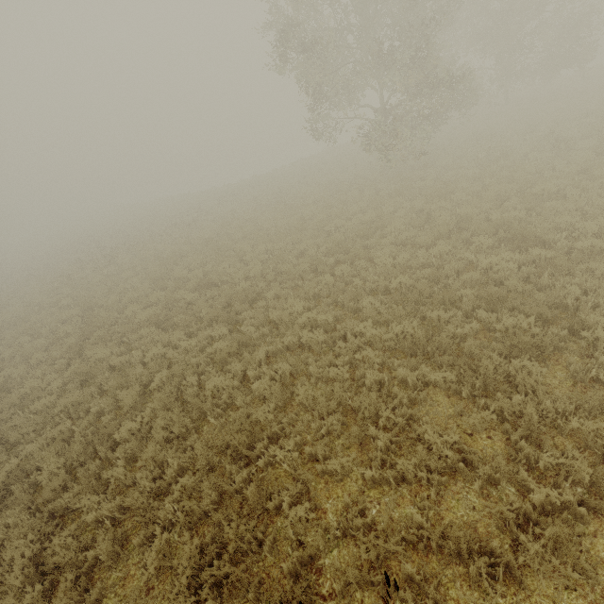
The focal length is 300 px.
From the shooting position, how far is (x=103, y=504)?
5.18 metres

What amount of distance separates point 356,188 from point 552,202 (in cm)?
1064

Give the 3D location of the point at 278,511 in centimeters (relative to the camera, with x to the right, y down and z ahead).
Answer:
(-35, 321, 462)

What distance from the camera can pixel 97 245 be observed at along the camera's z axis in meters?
26.3

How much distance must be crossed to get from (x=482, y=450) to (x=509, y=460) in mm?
329

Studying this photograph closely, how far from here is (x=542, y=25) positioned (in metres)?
20.2

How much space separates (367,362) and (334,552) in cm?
326

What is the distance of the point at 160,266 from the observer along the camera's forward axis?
52.7 ft

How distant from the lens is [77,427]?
24.4 feet

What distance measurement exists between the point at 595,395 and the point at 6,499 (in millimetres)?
10991

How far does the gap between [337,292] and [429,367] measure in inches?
144

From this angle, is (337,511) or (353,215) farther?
(353,215)

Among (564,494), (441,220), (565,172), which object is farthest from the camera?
(565,172)

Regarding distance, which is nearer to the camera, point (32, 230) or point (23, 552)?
point (23, 552)

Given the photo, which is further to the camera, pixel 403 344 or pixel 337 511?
pixel 403 344

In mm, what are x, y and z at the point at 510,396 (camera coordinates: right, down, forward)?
(3470, 1581, 5035)

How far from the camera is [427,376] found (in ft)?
18.4

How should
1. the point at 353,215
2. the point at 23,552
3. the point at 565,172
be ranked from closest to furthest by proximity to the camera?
the point at 23,552 < the point at 565,172 < the point at 353,215

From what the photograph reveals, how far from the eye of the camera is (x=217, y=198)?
93.9ft

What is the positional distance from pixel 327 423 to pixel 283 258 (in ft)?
25.3

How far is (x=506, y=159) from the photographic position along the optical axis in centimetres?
1405

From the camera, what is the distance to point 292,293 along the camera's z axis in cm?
947

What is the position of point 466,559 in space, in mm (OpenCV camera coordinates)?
(1961, 3062, 3596)
